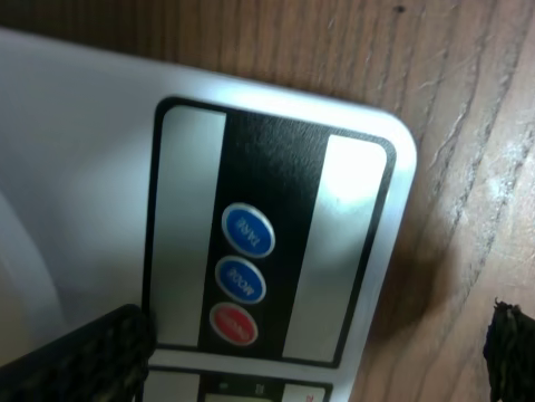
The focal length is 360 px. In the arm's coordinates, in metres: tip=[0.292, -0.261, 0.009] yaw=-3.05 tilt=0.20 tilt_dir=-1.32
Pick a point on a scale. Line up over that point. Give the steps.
Scale: pixel (203, 188)
Going straight down, the gripper lands at: (318, 320)
Gap right in the picture ≈ -0.027 m
Gap up in the picture ≈ 0.039 m
Picture right, in the arm's axes = (cos(yaw), sin(yaw)) = (cos(-3.05), sin(-3.05)) = (-0.996, -0.091)
Picture up, in the arm's axes = (-sin(yaw), cos(yaw)) = (0.091, -0.996)
Move = gap right · picture right + gap up · picture up = -0.027 · (-0.996, -0.091) + 0.039 · (0.091, -0.996) = (0.030, -0.036) m
New position = tip + move = (0.292, -0.261) + (0.030, -0.036) = (0.322, -0.297) m
Length of the move = √(0.030² + (-0.036)²) = 0.047 m
Lined up already (within 0.02 m)? 0.047 ≥ 0.02, so no
